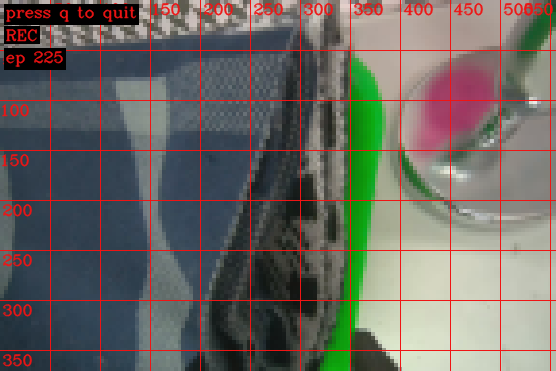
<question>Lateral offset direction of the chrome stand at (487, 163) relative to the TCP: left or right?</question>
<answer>right</answer>
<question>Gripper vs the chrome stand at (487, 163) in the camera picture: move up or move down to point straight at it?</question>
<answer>up</answer>
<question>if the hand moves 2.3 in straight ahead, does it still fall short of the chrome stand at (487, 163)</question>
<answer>yes</answer>
